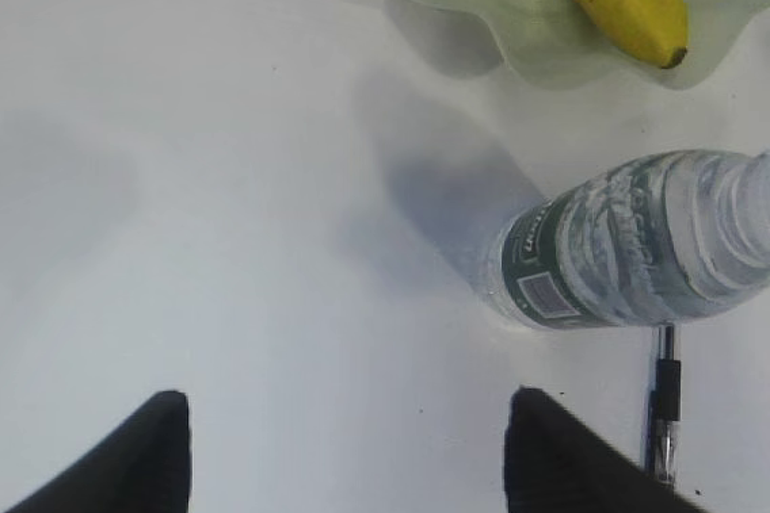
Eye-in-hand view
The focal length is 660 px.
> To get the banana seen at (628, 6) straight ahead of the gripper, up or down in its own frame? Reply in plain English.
To aim directly at the banana seen at (628, 6), the end effector must shift, in its own frame, up.
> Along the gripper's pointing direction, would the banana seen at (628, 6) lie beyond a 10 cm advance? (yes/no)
Yes
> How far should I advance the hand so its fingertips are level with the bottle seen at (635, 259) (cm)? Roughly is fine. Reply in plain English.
The remaining forward travel before the fingers are even with the bottle seen at (635, 259) is 10 cm.
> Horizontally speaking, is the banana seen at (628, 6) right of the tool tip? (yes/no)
Yes
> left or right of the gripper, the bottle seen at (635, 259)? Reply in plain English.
To line up with the bottle seen at (635, 259), the gripper must shift right.
